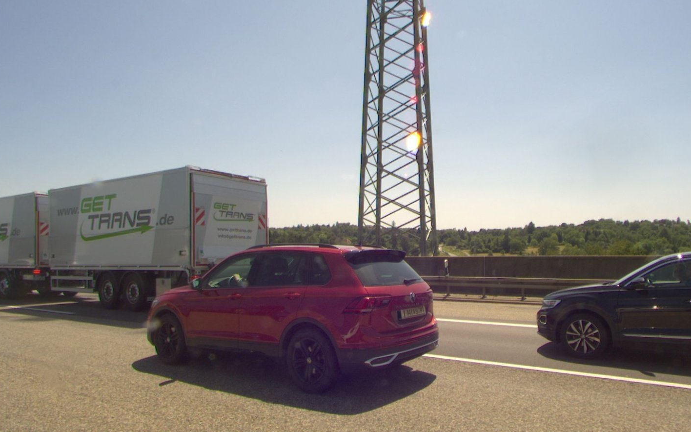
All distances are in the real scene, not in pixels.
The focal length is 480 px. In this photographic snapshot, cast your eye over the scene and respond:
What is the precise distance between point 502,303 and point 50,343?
11498 mm

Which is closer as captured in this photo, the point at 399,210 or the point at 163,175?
the point at 163,175

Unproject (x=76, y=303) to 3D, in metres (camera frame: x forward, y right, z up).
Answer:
(16.31, -8.68, -2.76)

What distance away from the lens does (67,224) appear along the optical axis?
16.2 meters

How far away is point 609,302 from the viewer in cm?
644

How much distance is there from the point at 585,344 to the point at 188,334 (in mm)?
5585

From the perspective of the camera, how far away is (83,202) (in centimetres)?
1549

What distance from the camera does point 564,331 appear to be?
266 inches

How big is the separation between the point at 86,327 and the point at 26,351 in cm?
273

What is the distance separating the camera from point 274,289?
5.76 meters

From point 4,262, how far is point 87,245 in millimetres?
5769

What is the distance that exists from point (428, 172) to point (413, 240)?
354 inches

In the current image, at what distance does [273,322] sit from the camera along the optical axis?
5.62m

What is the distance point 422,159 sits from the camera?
44.2 m

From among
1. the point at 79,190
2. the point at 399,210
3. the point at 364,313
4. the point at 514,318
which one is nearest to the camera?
the point at 364,313

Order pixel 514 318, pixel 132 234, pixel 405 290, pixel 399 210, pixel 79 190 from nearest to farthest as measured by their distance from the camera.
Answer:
pixel 405 290 → pixel 514 318 → pixel 132 234 → pixel 79 190 → pixel 399 210

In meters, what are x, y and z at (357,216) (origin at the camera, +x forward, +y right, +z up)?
(45.81, 1.24, -0.03)

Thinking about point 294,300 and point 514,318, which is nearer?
point 294,300

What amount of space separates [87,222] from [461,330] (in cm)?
1193

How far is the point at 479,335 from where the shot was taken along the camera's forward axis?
8.82 metres

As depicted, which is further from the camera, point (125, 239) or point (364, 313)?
point (125, 239)

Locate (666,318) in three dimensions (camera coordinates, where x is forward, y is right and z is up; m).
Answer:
(5.97, 4.31, -1.32)

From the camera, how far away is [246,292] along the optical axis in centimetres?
599
